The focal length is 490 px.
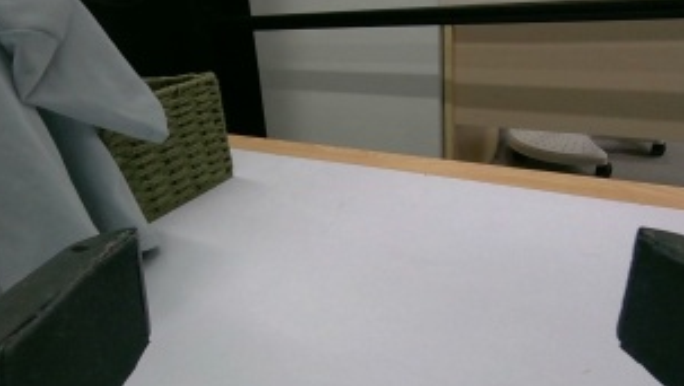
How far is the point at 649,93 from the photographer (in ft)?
4.220

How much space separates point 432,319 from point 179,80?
39.9 centimetres

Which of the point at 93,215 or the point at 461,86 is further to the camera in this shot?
the point at 461,86

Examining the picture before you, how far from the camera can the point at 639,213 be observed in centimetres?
40.7

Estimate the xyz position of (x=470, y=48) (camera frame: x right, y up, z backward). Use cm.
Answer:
(38.8, 43.5, -150.1)

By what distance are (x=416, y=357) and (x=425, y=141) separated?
1426mm

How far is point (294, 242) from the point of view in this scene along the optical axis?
0.420m

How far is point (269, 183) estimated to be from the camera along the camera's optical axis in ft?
1.784

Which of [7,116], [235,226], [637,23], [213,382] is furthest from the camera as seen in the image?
[637,23]

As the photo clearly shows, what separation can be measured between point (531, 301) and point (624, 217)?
0.145 meters

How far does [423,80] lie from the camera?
1584 millimetres

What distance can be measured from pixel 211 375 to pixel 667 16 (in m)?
1.048

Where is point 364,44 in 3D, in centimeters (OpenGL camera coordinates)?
(7.3, 48.7, -162.8)

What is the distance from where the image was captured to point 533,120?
1.493m

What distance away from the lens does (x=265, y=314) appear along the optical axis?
0.331 metres

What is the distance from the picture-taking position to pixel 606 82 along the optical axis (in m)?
1.335

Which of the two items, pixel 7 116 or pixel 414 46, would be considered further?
pixel 414 46

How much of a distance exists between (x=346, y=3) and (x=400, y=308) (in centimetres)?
144.5

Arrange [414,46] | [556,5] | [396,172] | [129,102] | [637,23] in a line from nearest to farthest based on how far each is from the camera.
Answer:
1. [129,102]
2. [396,172]
3. [556,5]
4. [637,23]
5. [414,46]

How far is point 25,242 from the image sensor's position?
1.027 feet

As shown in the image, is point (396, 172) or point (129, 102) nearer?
point (129, 102)

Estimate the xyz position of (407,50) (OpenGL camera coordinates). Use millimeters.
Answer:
(206, 448, -1570)

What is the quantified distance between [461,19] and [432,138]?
1.798ft
